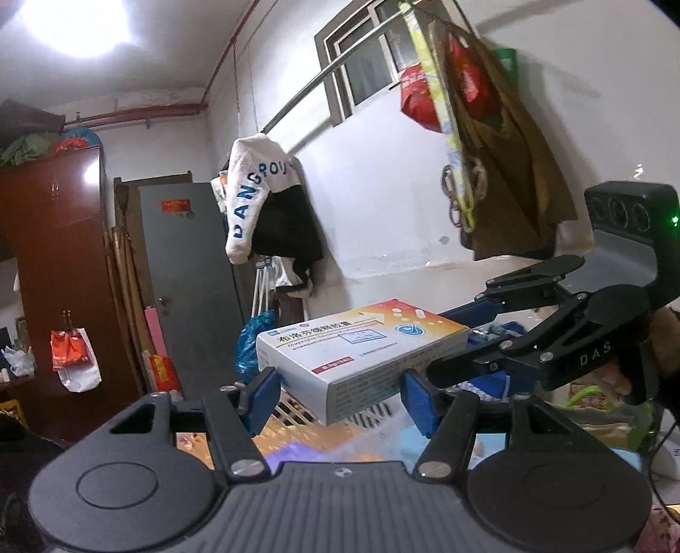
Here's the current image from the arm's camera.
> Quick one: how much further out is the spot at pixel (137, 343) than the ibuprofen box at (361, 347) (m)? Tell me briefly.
Roughly 1.914 m.
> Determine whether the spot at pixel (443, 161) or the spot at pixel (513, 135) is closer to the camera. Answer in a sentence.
It looks like the spot at pixel (513, 135) is nearer.
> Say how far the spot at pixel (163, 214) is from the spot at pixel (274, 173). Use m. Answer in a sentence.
They're about 1.389 m apart.
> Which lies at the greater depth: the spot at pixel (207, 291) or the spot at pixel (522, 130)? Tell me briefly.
the spot at pixel (207, 291)
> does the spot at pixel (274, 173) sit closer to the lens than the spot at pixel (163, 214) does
Yes.
